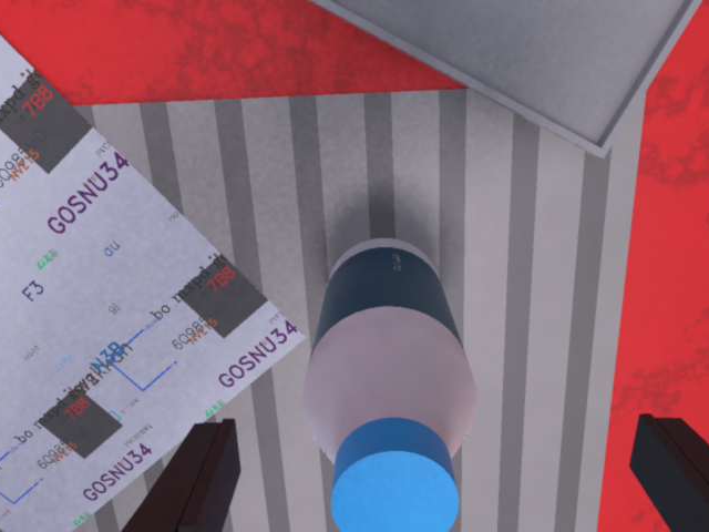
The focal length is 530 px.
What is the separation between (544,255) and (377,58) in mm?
116

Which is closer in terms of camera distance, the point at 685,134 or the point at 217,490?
the point at 217,490

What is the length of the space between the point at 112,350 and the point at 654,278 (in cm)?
26.6

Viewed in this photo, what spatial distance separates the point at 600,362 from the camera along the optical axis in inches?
10.35

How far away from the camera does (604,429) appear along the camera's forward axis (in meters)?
0.275

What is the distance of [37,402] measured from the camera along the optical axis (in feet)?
0.919

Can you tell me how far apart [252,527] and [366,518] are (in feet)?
0.671

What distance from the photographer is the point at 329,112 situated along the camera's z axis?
23.0cm

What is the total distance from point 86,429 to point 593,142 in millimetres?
285

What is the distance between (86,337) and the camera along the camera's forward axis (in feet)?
0.877

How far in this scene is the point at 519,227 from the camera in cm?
24.3

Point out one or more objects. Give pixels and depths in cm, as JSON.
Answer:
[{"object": "bottle", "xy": [389, 391], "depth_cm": 14.0}]

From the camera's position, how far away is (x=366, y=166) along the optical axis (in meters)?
0.236

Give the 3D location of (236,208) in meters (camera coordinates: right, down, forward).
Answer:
(-0.053, -0.026, 0.244)

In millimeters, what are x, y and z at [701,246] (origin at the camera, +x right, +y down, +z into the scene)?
(162, -9, 244)

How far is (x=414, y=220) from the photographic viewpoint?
0.243 metres
